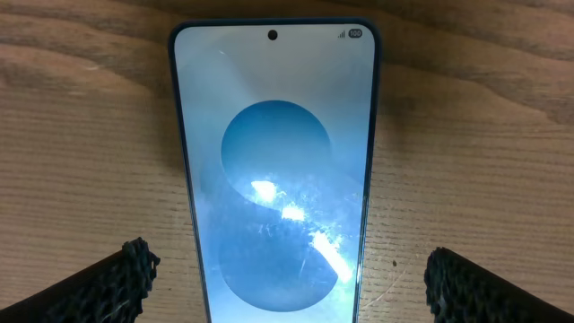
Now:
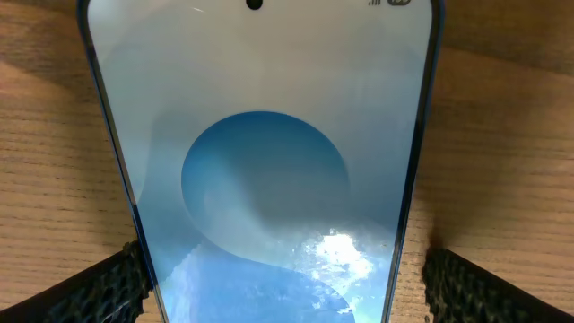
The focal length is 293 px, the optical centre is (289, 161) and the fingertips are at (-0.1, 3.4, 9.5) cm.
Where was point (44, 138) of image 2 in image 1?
[129, 122]
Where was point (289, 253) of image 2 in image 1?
[291, 201]
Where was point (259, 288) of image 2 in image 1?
[269, 229]
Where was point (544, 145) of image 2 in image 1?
[459, 126]
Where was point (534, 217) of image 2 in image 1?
[462, 178]
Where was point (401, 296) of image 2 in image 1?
[374, 243]
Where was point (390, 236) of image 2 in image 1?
[361, 189]
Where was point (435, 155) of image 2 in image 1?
[389, 133]
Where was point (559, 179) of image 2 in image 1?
[473, 151]
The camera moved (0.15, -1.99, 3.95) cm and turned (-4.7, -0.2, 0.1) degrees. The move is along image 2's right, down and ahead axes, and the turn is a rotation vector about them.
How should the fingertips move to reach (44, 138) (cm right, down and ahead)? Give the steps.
Match in image 1: (129, 122)
Lens distortion: small
With the camera's turn undone = (129, 122) rotated by (4.7, 0.2, -0.1) degrees = (128, 98)
Parallax in x = 128 - 44 = 84 px
Pixels from centre = 128 - 289 = -161 px
Depth = (focal length * move right - pixels from centre * move ahead) / parallax = (293 * 0.15 - (-161) * 3.95) / 84 = (43.95 - (-635.95)) / 84 = 679.9 / 84 = 8.1 cm
Right of the camera = (x - centre x) * depth / focal length = (44 - 289) * 8.1 / 293 = -6.8 cm
Down from the camera = (y - centre y) * depth / focal length = (138 - 161) * 8.1 / 293 = -0.6 cm
Offset = (right, down, depth) - fingertips = (-6.8, -0.6, 8.1) - (-0.1, 3.4, 9.5) = (-6.7, -4.0, -1.4) cm
If I closed now, would that point be between the fingertips? no
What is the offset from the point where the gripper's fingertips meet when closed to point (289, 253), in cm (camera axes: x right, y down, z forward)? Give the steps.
Match in image 1: (291, 201)
Lens distortion: small
With the camera's turn undone = (291, 201) rotated by (4.7, 0.2, -0.1) degrees = (292, 177)
Parallax in y = 177 - 253 = -76 px
Pixels from centre = 177 - 161 = 16 px
Depth = (focal length * move down - pixels from centre * move ahead) / parallax = (293 * (-1.99) - 16 * 3.95) / (-76) = (-583.07 - 63.2) / (-76) = -646.27 / (-76) = 8.5 cm
Right of the camera = (x - centre x) * depth / focal length = (289 - 289) * 8.5 / 293 = 0.0 cm
Down from the camera = (y - centre y) * depth / focal length = (253 - 161) * 8.5 / 293 = 2.7 cm
Offset = (right, down, depth) - fingertips = (0.0, 2.7, 8.5) - (-0.1, 3.4, 9.5) = (0.1, -0.7, -1.0) cm
If I closed now, would that point be between the fingertips? maybe
